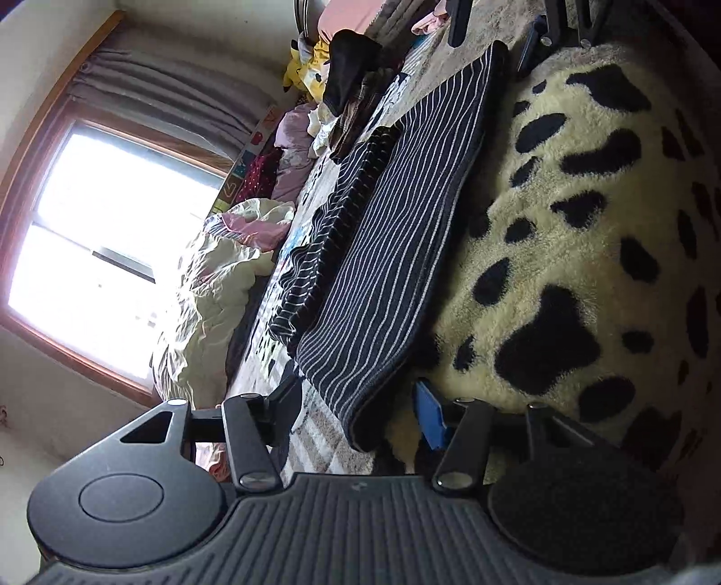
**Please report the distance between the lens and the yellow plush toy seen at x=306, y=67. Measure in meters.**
1.416 meters

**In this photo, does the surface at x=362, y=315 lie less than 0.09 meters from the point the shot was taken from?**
no

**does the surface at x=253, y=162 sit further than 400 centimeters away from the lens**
no

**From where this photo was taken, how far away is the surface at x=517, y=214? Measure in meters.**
0.141 meters

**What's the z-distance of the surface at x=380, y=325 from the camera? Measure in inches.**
7.8 inches

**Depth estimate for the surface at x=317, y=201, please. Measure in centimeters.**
78.3 centimeters

